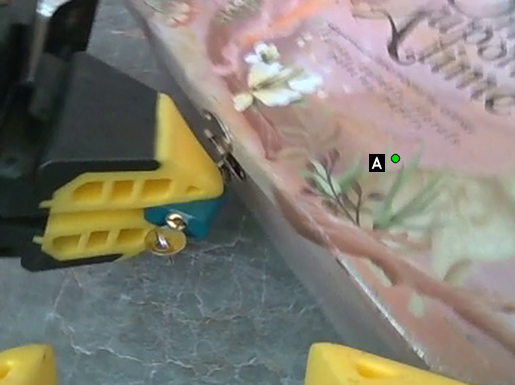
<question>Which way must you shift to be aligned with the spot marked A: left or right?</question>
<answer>Right</answer>
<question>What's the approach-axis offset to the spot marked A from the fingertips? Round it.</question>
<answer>3 inches</answer>
